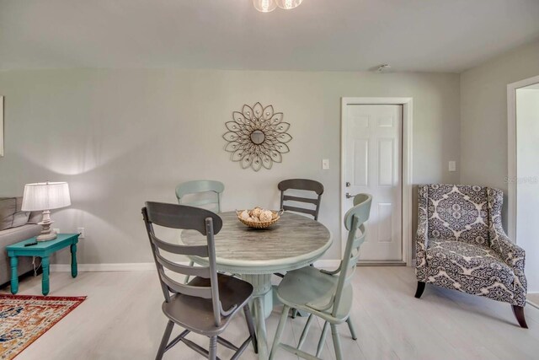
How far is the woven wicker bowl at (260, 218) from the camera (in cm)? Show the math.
Opposite edges: (236, 213), (279, 218)
Physical size ≈ 29.3 cm
Size in pixels = sqrt((279 - 236)^2 + (218 - 213)^2) = 43 px
Focal length ≈ 230 px
Depth = focal length * physical size / size in pixels = 230 * 29.3 / 43 = 156.7 cm
